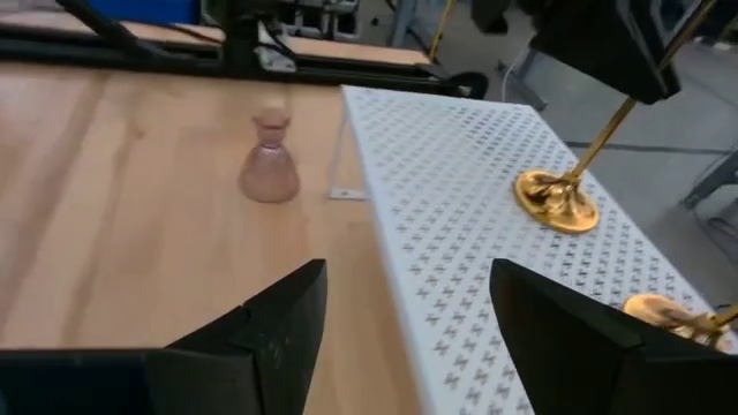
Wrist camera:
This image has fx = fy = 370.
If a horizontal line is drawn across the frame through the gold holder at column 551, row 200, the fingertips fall below it.
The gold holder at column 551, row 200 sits 212mm from the gripper's fingertips.
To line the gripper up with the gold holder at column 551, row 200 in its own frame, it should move 125mm right and 36mm down.
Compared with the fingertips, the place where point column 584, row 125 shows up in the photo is higher.
